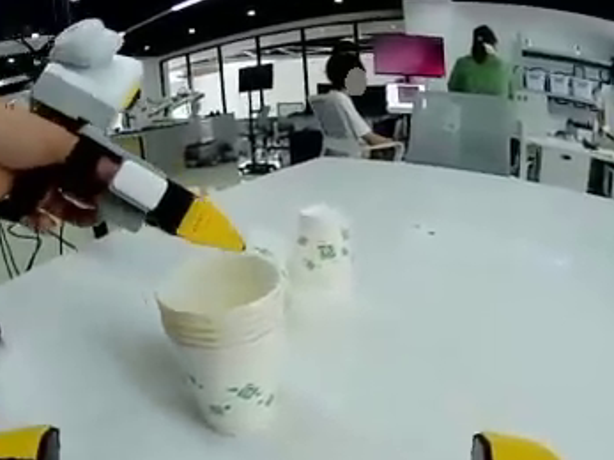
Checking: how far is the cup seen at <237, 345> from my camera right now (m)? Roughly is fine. 0.19 m
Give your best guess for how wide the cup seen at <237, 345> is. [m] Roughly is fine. 0.06 m
